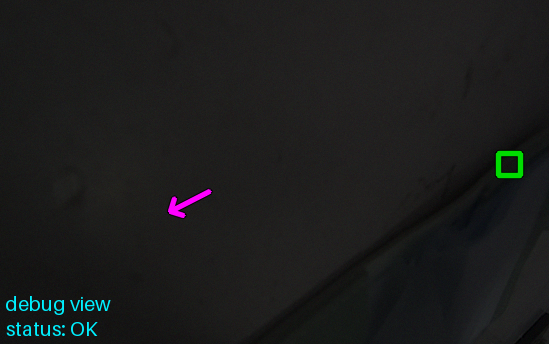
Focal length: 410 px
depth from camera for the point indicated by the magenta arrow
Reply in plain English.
Its depth is about 4.9 centimeters.
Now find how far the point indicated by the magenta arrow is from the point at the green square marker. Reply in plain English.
It comes to 9.7 centimeters.
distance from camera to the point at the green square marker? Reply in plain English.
Close to 11.1 centimeters.
